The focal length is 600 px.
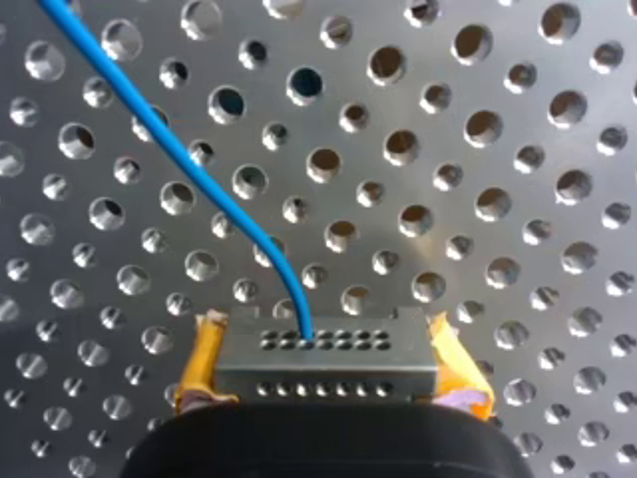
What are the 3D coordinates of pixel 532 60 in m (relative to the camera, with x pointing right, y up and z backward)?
(0.050, 0.042, -0.144)

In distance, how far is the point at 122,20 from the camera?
143 millimetres

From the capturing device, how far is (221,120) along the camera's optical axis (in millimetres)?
152

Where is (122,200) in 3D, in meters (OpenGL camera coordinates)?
(-0.052, 0.010, -0.159)

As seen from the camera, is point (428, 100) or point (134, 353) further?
point (134, 353)

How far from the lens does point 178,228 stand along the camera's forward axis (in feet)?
0.532

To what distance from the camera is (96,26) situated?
5.66 inches

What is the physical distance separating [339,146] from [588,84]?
6.1 centimetres

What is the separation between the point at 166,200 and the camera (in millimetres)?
160

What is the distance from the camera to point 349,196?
0.157 m

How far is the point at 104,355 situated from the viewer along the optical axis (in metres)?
0.179

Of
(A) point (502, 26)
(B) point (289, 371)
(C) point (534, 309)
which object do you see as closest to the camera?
(B) point (289, 371)

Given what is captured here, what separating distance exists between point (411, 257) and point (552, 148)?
0.045m

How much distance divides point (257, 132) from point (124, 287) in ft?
0.196

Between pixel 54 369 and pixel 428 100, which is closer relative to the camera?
pixel 428 100

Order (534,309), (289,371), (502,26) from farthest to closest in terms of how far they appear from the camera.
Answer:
(534,309) → (502,26) → (289,371)

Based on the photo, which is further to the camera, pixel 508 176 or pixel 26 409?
pixel 26 409

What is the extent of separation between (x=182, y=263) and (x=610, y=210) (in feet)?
0.381

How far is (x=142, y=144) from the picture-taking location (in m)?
0.154

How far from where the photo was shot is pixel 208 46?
0.144 m

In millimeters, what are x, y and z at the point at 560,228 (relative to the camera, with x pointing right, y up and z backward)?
(64, 3, -159)

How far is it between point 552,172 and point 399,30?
0.173 ft
